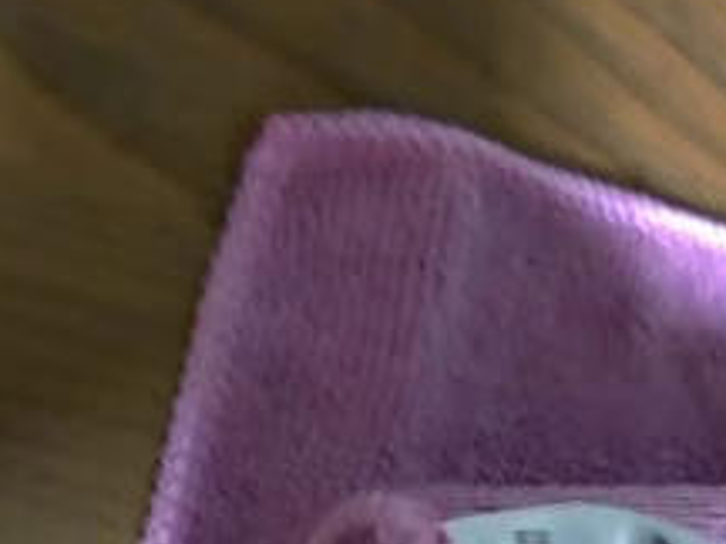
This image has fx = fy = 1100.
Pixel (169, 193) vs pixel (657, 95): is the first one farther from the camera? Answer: nope
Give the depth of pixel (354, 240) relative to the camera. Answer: ~14.2cm
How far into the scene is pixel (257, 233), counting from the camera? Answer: ~13.7cm
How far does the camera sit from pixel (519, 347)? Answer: ~15.7cm
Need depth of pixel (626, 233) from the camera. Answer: ~16.5cm
